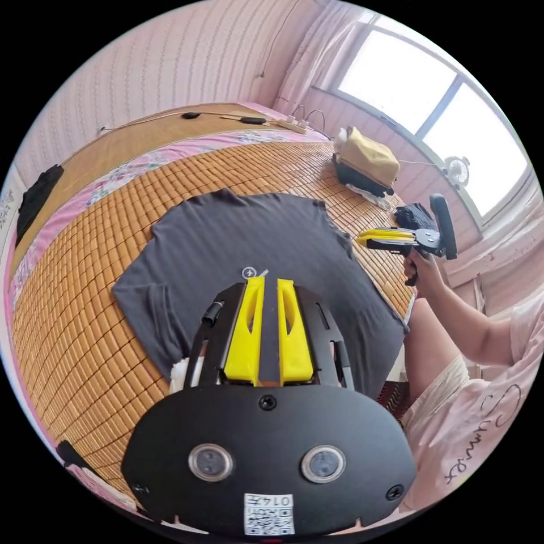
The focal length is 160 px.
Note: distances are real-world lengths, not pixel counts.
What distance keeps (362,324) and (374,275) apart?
0.454 ft

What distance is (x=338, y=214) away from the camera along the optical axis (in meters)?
0.411

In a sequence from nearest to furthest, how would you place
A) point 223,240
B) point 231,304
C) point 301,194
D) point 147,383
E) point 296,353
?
point 296,353
point 231,304
point 147,383
point 223,240
point 301,194

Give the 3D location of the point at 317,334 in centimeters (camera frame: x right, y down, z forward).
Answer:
(2.2, 2.9, 7.6)

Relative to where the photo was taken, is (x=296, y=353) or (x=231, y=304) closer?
(x=296, y=353)

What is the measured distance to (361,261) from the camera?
35.5 cm

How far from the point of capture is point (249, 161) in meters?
0.411

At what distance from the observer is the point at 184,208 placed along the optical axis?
0.923ft

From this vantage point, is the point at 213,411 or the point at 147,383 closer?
the point at 213,411

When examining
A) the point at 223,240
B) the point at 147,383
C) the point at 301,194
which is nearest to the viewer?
the point at 147,383

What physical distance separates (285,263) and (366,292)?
19.1cm

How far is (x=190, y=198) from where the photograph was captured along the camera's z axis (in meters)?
0.293

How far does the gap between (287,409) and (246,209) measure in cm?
34.4

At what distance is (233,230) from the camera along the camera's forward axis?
0.295m

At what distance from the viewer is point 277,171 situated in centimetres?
42.0

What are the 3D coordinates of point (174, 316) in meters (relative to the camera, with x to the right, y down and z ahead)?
(-0.148, 0.058, 0.208)

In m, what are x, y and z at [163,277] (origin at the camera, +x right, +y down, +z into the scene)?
(-0.180, -0.001, 0.224)

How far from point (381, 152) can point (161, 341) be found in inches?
31.41

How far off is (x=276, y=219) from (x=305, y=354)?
0.312 meters

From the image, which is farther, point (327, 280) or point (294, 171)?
point (294, 171)

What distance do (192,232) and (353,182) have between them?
56.6 centimetres

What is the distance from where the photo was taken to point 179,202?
0.289 m

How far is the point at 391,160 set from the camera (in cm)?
37.5
